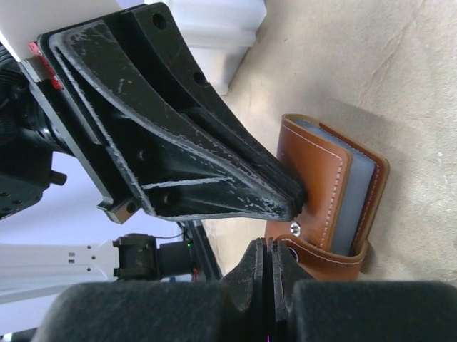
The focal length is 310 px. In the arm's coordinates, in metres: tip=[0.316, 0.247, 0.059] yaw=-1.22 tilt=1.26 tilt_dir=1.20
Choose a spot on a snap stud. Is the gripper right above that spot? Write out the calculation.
Snap stud: at (294, 228)
Spot straight below the gripper: (350, 219)
Error right in the image ≈ -0.008 m
Error up in the image ≈ -0.004 m
Image right, in the arm's axes = (cos(yaw), sin(yaw)) = (cos(-1.22), sin(-1.22)) = (0.344, -0.939)
Image up, in the arm's axes = (-sin(yaw), cos(yaw)) = (0.939, 0.344)
Move = error right · image right + error up · image up = -0.008 · (0.344, -0.939) + (-0.004) · (0.939, 0.344) = (-0.007, 0.006) m
Goal = tip + move = (0.316, 0.247) + (-0.007, 0.006) = (0.309, 0.253) m
Length of the move = √((-0.007)² + 0.006²) = 0.009 m
Lined up (within 0.02 m)? 0.009 < 0.02, so yes
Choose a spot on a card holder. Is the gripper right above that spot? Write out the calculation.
Card holder: at (325, 188)
Spot straight below the gripper: (350, 219)
Error right in the image ≈ 0.015 m, after correcting for the viewing angle (in raw pixels, the point is left of the landing spot)
Error up in the image ≈ 0.021 m
Image right, in the arm's axes = (cos(yaw), sin(yaw)) = (cos(-1.22), sin(-1.22)) = (0.344, -0.939)
Image up, in the arm's axes = (-sin(yaw), cos(yaw)) = (0.939, 0.344)
Move = error right · image right + error up · image up = 0.015 · (0.344, -0.939) + 0.021 · (0.939, 0.344) = (0.025, -0.007) m
Goal = tip + move = (0.316, 0.247) + (0.025, -0.007) = (0.341, 0.240) m
Length of the move = √(0.025² + (-0.007)²) = 0.026 m
Lined up (within 0.02 m)? 0.026 ≥ 0.02, so no
